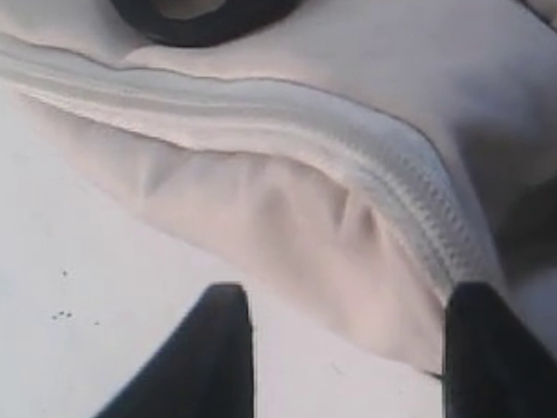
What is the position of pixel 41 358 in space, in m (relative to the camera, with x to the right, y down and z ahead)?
(-0.095, 0.059, 0.382)

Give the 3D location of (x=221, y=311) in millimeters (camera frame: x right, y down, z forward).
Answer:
(-7, 12, 108)

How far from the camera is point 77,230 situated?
0.379 meters

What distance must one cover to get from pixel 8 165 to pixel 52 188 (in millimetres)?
27

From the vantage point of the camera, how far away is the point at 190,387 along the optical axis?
0.092m

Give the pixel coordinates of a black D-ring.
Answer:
(192, 2)

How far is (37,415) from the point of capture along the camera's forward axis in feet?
1.247

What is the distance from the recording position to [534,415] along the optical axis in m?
0.085

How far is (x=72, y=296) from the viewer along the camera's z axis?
378 millimetres

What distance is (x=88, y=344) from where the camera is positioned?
1.221 ft

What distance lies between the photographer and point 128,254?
0.368m

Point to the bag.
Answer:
(357,59)

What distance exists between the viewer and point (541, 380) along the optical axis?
0.297 feet
